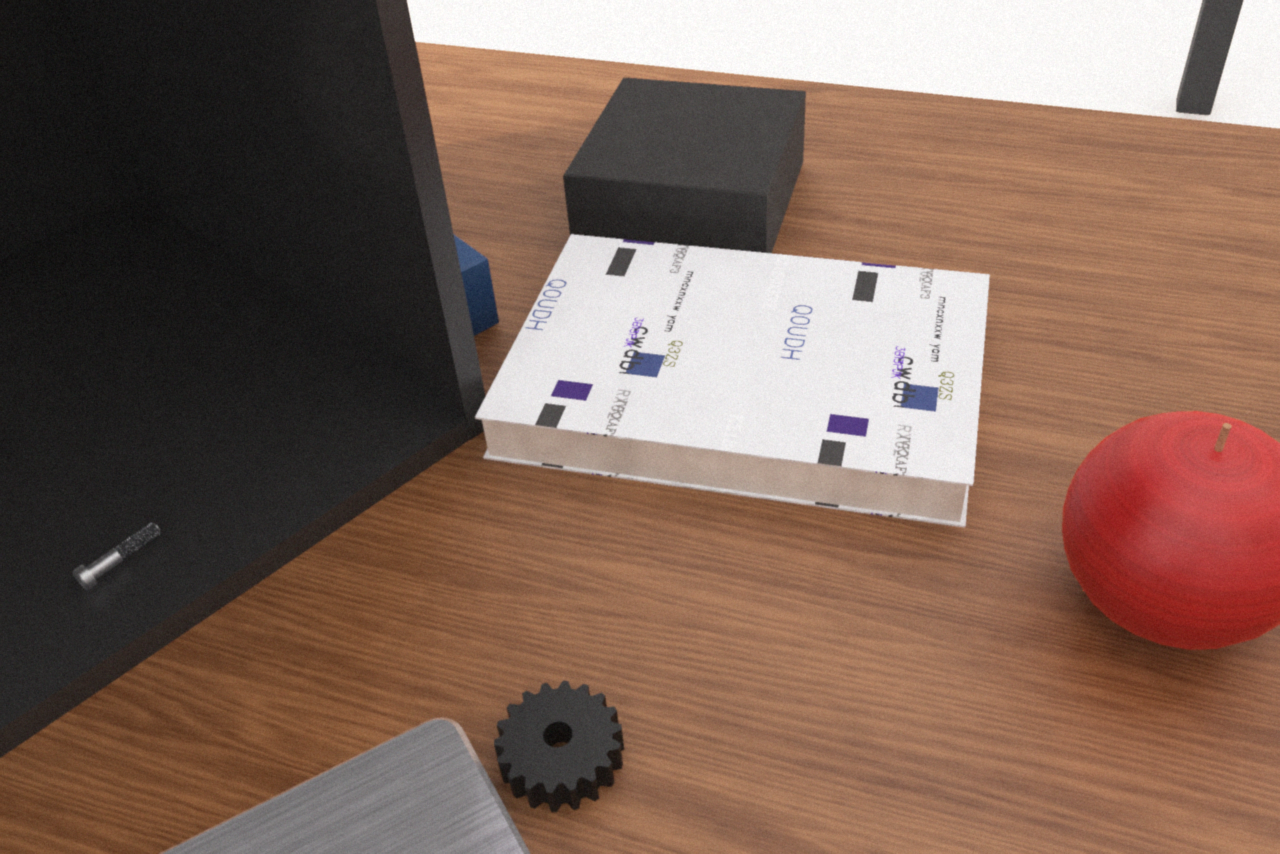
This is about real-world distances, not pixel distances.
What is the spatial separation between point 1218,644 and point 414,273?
0.31m

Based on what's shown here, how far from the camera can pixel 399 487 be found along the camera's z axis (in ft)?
1.61

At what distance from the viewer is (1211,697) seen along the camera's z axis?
1.295ft

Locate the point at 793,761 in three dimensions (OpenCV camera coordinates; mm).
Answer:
(50, 109, 387)

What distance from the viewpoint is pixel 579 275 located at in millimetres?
552

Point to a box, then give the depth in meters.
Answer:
[689, 165], 0.580 meters

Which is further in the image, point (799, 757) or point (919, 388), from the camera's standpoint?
point (919, 388)

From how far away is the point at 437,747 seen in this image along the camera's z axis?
0.39m

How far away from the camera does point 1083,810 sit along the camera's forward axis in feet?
1.21

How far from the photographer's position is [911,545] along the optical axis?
1.480ft

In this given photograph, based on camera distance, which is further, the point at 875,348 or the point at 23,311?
the point at 23,311

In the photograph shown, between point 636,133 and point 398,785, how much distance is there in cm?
35.8

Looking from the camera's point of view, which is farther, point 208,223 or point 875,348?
point 208,223

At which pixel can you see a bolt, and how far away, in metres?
(114, 556), 0.447 metres

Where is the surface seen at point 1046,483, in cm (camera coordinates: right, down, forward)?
(16.1, 2.2, 47.0)

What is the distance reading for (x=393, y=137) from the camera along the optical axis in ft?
1.37

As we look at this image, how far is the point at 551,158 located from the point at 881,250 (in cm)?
20.3

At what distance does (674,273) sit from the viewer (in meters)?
0.55

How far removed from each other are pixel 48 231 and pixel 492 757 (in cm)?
41.1
